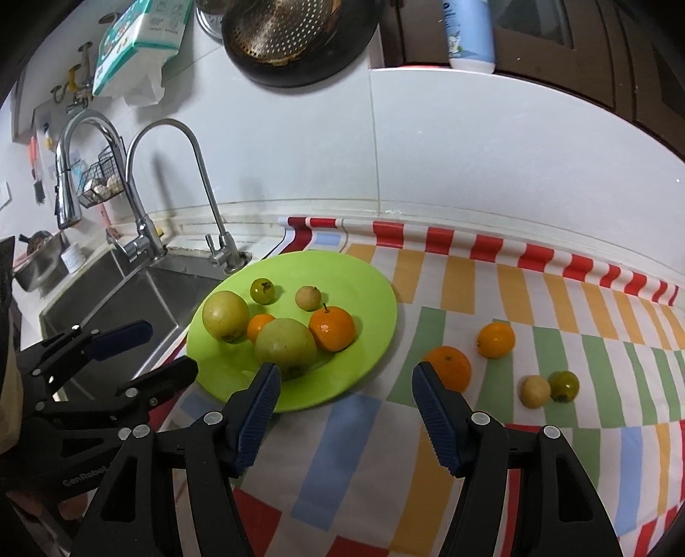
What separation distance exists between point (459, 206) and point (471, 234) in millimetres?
42

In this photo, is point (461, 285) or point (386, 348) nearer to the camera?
point (386, 348)

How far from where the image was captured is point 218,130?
35.1cm

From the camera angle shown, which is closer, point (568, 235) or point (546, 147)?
point (546, 147)

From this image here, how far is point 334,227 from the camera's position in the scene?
37.8 centimetres

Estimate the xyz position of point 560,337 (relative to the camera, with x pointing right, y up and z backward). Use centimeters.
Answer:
(22.7, -4.5, -21.0)

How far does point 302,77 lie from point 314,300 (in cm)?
28.3

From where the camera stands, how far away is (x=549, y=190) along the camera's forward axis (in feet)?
0.801

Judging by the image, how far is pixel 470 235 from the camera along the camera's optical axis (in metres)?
0.306

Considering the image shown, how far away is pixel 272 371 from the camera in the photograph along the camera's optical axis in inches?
4.20

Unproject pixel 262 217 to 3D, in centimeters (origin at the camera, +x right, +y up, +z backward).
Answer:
(-14.5, 13.3, -42.7)

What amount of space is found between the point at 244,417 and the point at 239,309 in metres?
0.179

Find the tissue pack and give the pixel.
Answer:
[137,44]

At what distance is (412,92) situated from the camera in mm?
239

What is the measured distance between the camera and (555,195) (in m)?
0.244

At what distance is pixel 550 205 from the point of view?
0.835 ft

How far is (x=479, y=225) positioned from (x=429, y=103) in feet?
0.567
